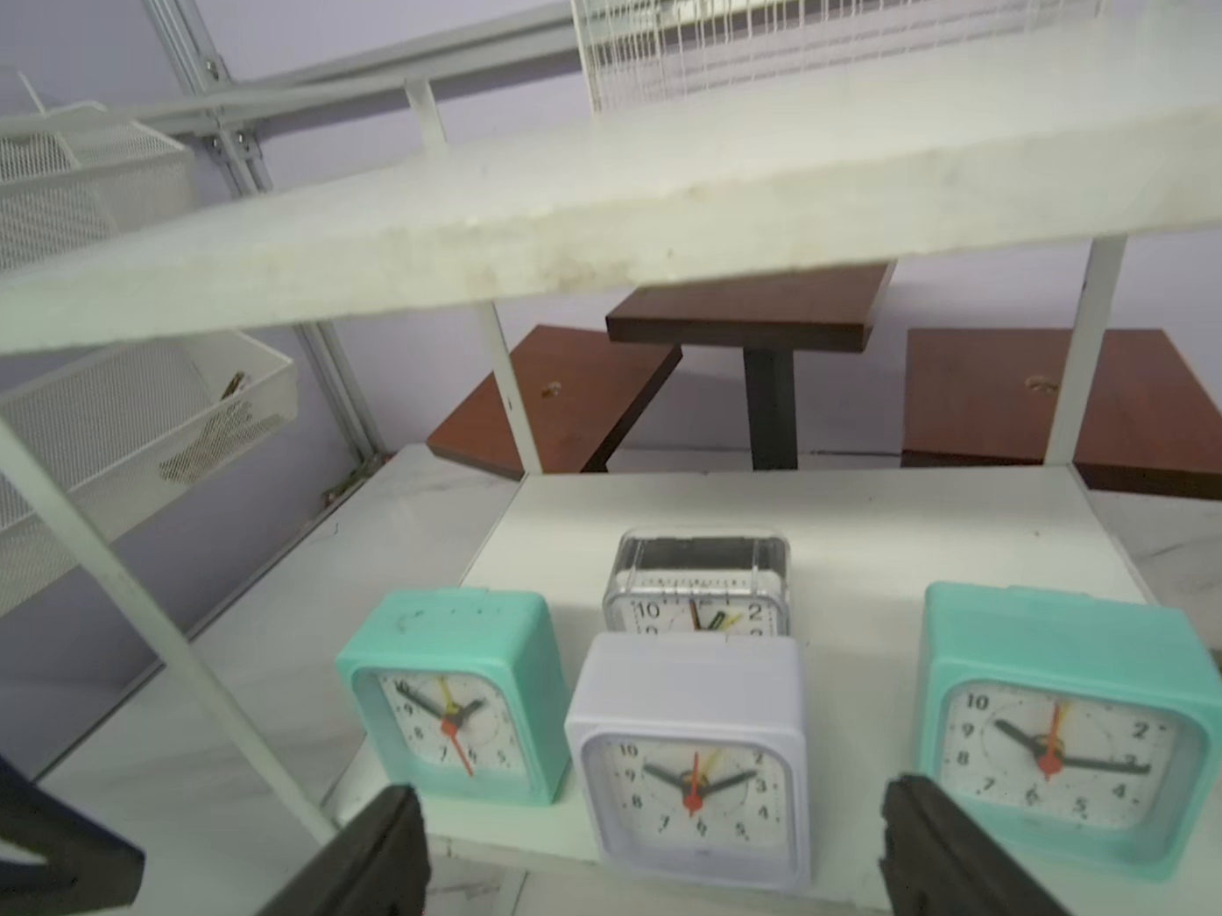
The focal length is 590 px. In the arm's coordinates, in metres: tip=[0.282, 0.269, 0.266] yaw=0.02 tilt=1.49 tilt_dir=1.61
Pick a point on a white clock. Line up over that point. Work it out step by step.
White clock: pixel (692, 761)
Where the gripper would land: below the picture
Offset right in the picture ~ 0.001 m
Offset up in the picture ~ 0.042 m
Picture right, in the arm's axes = (cos(yaw), sin(yaw)) = (cos(0.02), sin(0.02)) = (1.000, 0.020)
Picture up, in the arm's axes = (-sin(yaw), cos(yaw)) = (-0.020, 1.000)
Move = offset right * picture right + offset up * picture up = 0.001 * (1.000, 0.020) + 0.042 * (-0.020, 1.000) = (0.000, 0.042) m
Target = tip + move = (0.282, 0.269) + (0.000, 0.042) = (0.282, 0.311) m
Length of the move = sqrt(0.000**2 + 0.042**2) = 0.042 m
Lined up before moving (within 0.02 m)? 0.042 >= 0.02, so no
